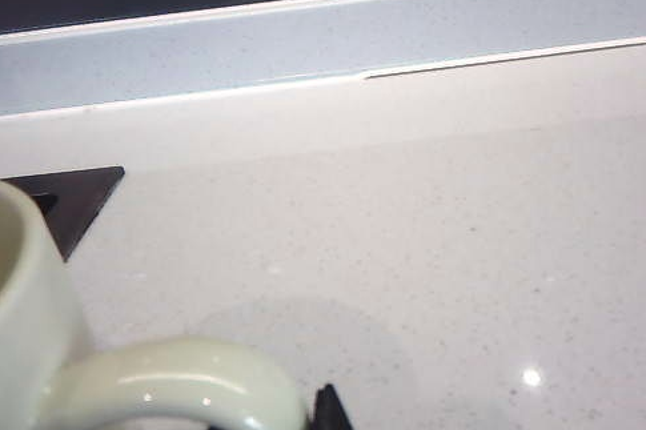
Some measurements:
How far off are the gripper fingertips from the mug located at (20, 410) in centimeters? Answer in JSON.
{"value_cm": 3.8}

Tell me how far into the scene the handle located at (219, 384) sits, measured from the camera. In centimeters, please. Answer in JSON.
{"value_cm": 8.6}

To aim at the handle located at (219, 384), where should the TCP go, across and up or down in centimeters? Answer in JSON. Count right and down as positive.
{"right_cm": -0.9, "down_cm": -1.1}

